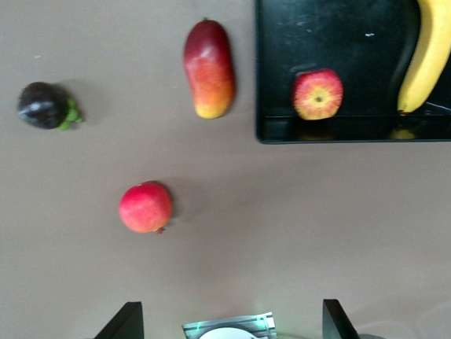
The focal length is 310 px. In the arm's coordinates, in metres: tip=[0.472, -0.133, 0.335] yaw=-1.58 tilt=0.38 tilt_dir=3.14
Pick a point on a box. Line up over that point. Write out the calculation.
Box: at (377, 132)
Spot straight below the gripper: (245, 131)
Error right in the image ≈ 0.177 m
Error up in the image ≈ 0.015 m
Image right, in the arm's axes = (cos(yaw), sin(yaw)) = (cos(-1.58), sin(-1.58)) = (-0.009, -1.000)
Image up, in the arm's axes = (-sin(yaw), cos(yaw)) = (1.000, -0.009)
Move = error right · image right + error up · image up = 0.177 · (-0.009, -1.000) + 0.015 · (1.000, -0.009) = (0.013, -0.177) m
Goal = tip + move = (0.472, -0.133) + (0.013, -0.177) = (0.485, -0.310) m
Length of the move = √(0.013² + (-0.177)²) = 0.177 m
Lined up before moving (within 0.02 m)? 0.177 ≥ 0.02, so no
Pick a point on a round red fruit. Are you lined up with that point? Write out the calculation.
Round red fruit: at (145, 207)
Spot straight below the gripper: (245, 131)
Error right in the image ≈ -0.151 m
Error up in the image ≈ -0.094 m
Image right, in the arm's axes = (cos(yaw), sin(yaw)) = (cos(-1.58), sin(-1.58)) = (-0.009, -1.000)
Image up, in the arm's axes = (-sin(yaw), cos(yaw)) = (1.000, -0.009)
Move = error right · image right + error up · image up = -0.151 · (-0.009, -1.000) + (-0.094) · (1.000, -0.009) = (-0.093, 0.152) m
Goal = tip + move = (0.472, -0.133) + (-0.093, 0.152) = (0.379, 0.019) m
Length of the move = √((-0.093)² + 0.152²) = 0.178 m
Lined up (within 0.02 m)? 0.178 ≥ 0.02, so no
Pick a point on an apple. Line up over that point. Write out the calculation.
Apple: at (317, 93)
Spot straight below the gripper: (245, 131)
Error right in the image ≈ 0.094 m
Error up in the image ≈ 0.065 m
Image right, in the arm's axes = (cos(yaw), sin(yaw)) = (cos(-1.58), sin(-1.58)) = (-0.009, -1.000)
Image up, in the arm's axes = (-sin(yaw), cos(yaw)) = (1.000, -0.009)
Move = error right · image right + error up · image up = 0.094 · (-0.009, -1.000) + 0.065 · (1.000, -0.009) = (0.064, -0.095) m
Goal = tip + move = (0.472, -0.133) + (0.064, -0.095) = (0.536, -0.228) m
Length of the move = √(0.064² + (-0.095)²) = 0.115 m
Lined up before moving (within 0.02 m)? 0.115 ≥ 0.02, so no
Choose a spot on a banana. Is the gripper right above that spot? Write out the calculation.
Banana: at (433, 46)
Spot straight below the gripper: (245, 131)
Error right in the image ≈ 0.243 m
Error up in the image ≈ 0.115 m
Image right, in the arm's axes = (cos(yaw), sin(yaw)) = (cos(-1.58), sin(-1.58)) = (-0.009, -1.000)
Image up, in the arm's axes = (-sin(yaw), cos(yaw)) = (1.000, -0.009)
Move = error right · image right + error up · image up = 0.243 · (-0.009, -1.000) + 0.115 · (1.000, -0.009) = (0.113, -0.244) m
Goal = tip + move = (0.472, -0.133) + (0.113, -0.244) = (0.585, -0.377) m
Length of the move = √(0.113² + (-0.244)²) = 0.269 m
Lined up (within 0.02 m)? 0.269 ≥ 0.02, so no
